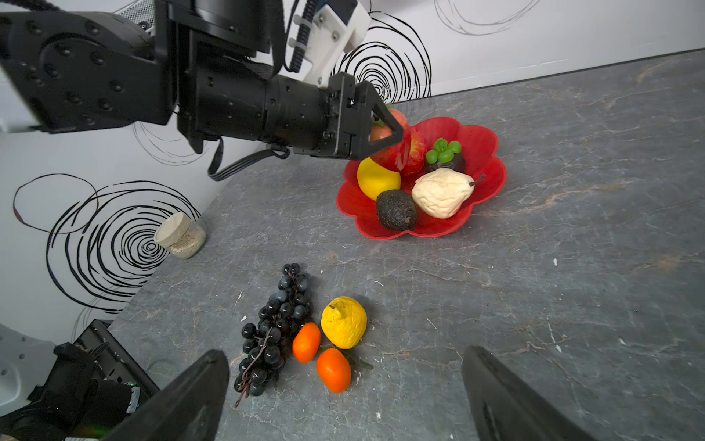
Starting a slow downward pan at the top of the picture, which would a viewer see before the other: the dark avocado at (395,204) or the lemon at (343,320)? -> The dark avocado.
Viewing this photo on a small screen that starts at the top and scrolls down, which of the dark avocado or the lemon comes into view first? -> The dark avocado.
